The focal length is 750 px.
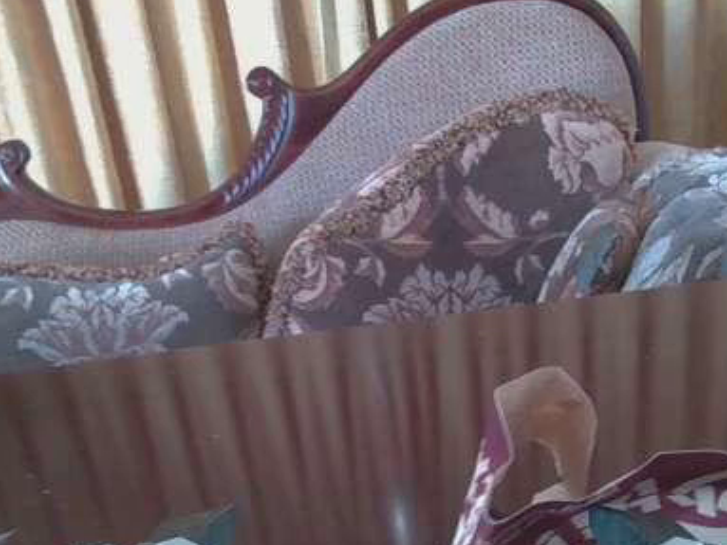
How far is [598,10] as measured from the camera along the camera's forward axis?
1600 millimetres

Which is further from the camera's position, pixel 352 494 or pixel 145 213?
pixel 145 213

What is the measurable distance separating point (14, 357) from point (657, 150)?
1.315 m

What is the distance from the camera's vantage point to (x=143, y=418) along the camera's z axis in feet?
1.357

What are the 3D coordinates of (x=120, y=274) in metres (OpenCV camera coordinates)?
(-0.482, 0.005, 1.492)

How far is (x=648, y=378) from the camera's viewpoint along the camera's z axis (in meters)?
0.384

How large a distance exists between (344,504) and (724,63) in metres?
2.251

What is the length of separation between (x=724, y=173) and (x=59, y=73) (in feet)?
5.629

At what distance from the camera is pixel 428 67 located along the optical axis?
157.6 centimetres

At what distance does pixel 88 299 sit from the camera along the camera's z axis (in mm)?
1446

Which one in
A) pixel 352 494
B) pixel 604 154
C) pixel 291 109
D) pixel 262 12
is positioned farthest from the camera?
pixel 262 12

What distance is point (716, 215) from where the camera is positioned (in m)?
0.925

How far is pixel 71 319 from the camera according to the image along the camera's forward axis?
1.426 m

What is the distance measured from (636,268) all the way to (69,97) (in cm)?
168.6

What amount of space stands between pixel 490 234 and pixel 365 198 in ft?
0.806

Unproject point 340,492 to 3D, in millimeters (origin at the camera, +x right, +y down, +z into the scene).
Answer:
(-10, 94, 312)

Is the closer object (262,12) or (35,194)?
(35,194)

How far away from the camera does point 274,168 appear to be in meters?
1.654

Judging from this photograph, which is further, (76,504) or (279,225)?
(279,225)

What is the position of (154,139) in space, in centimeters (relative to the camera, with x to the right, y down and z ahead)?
(-58.3, -36.8, 213.4)

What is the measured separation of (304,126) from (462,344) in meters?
1.261

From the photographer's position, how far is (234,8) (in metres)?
2.065

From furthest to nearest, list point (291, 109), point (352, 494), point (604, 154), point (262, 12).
point (262, 12), point (291, 109), point (604, 154), point (352, 494)
